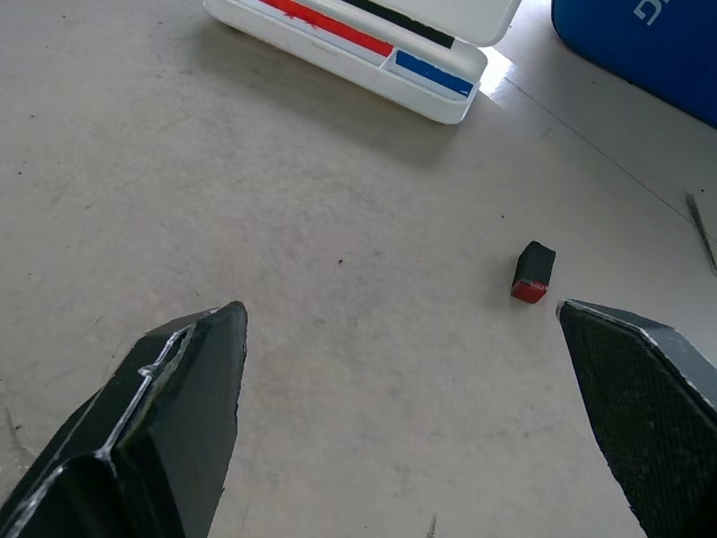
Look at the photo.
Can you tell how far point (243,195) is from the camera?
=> 226 mm.
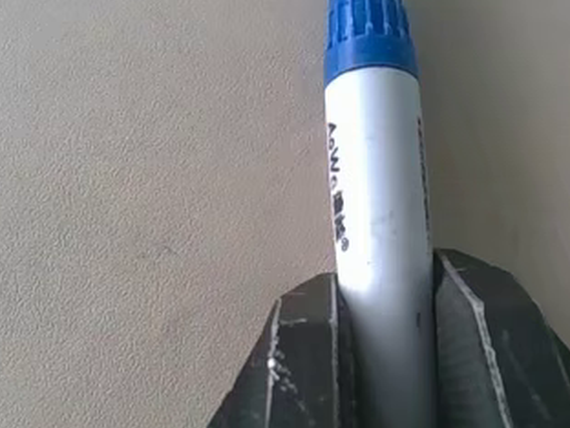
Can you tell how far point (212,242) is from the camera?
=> 111 mm.
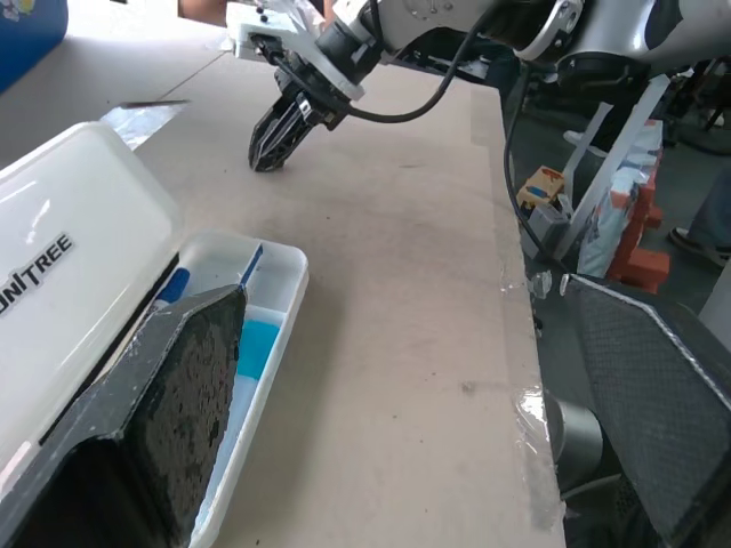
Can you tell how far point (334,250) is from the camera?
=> 333 mm.
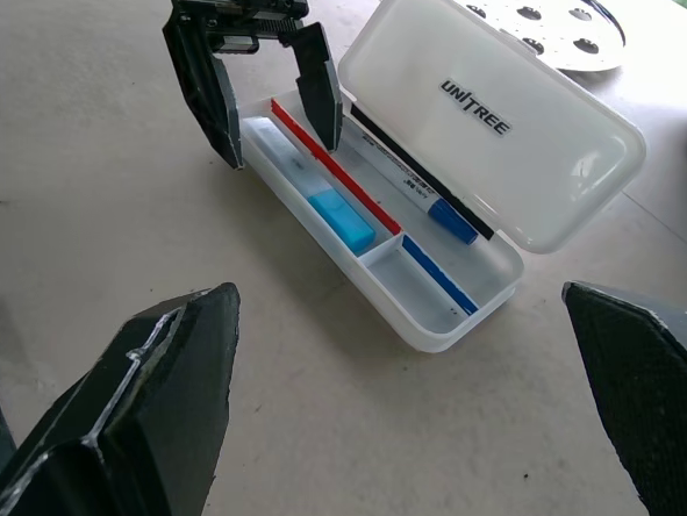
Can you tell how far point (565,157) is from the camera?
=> 253 mm.
